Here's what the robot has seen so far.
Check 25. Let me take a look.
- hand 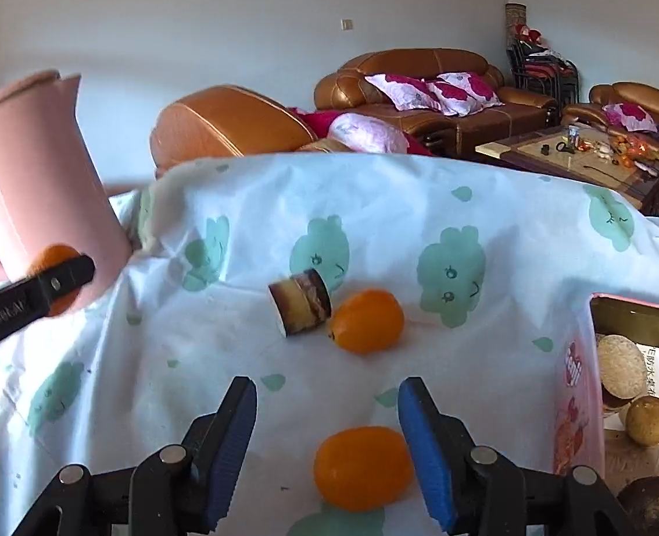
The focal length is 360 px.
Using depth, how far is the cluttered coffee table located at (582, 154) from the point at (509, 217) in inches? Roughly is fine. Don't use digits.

Sixty-six inches.

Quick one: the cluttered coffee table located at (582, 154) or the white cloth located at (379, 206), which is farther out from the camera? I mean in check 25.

The cluttered coffee table.

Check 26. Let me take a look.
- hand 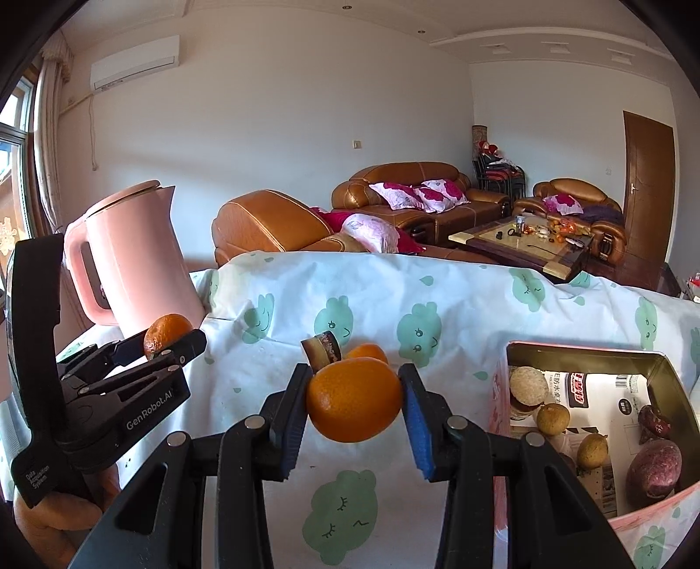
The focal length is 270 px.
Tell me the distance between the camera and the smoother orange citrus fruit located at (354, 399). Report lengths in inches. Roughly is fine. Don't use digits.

Four inches.

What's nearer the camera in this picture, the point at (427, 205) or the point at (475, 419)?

The point at (475, 419).

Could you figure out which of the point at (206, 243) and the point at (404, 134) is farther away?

The point at (404, 134).

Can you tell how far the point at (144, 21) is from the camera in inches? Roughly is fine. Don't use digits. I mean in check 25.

Sixty-one inches.

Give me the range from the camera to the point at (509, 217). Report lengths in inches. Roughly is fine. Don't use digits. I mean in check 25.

Eight inches.

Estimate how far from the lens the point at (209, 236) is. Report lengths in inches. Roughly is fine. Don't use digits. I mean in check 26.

Seventy-nine inches.

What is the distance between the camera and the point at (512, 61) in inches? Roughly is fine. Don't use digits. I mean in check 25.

One hundred twenty-two inches.

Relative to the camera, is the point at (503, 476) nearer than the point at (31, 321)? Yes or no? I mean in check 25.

Yes.

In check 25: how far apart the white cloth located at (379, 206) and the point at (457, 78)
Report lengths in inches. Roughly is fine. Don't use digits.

One hundred thirteen inches.

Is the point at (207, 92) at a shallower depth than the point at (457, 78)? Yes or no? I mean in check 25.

Yes.

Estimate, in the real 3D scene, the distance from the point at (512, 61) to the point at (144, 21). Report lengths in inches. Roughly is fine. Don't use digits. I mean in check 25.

One hundred forty inches.

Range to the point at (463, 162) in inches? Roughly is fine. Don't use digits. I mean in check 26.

One hundred forty inches.

